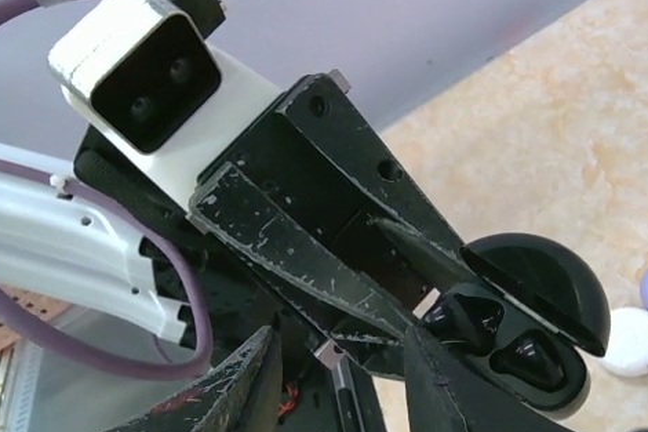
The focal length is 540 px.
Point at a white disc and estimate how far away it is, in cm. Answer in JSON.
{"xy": [640, 338], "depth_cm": 36.3}
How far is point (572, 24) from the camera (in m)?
0.57
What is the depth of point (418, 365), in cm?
11.8
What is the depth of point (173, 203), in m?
0.27
